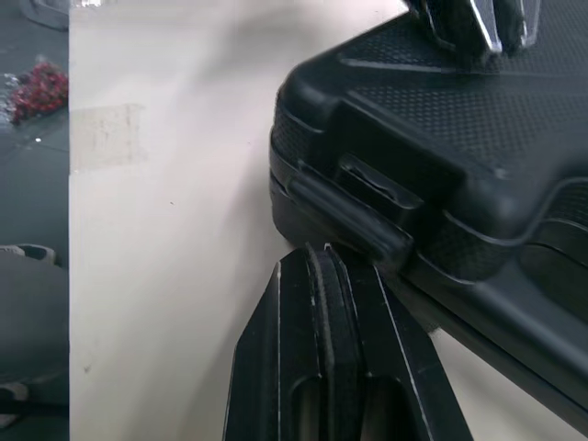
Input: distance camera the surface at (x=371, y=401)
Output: Approximately 5.7 centimeters
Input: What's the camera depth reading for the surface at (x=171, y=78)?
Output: Approximately 19.6 centimeters
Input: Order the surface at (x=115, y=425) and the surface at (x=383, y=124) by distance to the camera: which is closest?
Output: The surface at (x=383, y=124)
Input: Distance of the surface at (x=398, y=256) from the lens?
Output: Approximately 7.4 centimeters
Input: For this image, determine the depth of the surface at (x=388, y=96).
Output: Approximately 7.4 centimeters
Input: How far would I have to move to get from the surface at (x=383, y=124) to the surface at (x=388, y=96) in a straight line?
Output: Approximately 0.9 centimeters
